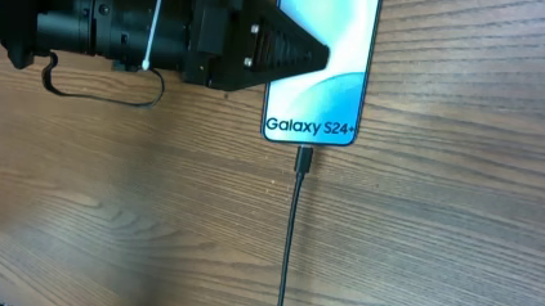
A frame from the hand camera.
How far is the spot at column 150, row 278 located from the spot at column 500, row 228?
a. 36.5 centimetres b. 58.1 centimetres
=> a.
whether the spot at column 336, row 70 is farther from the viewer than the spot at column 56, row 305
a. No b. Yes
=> a.
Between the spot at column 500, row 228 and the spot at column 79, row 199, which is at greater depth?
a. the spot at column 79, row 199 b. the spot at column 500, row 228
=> a.
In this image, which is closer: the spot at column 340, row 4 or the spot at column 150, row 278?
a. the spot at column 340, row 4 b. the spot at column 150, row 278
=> a.
